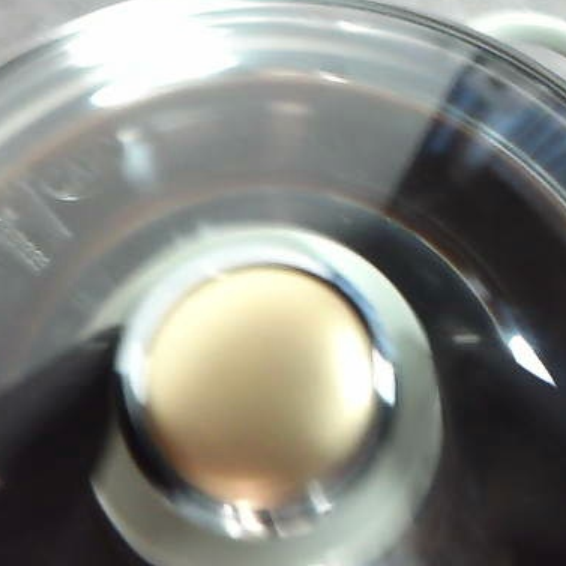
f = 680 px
Prompt: I want to know how far the pale knob near 258,388 is from the camera. Answer in centimeters. No need to be exact.
Response: 11 cm

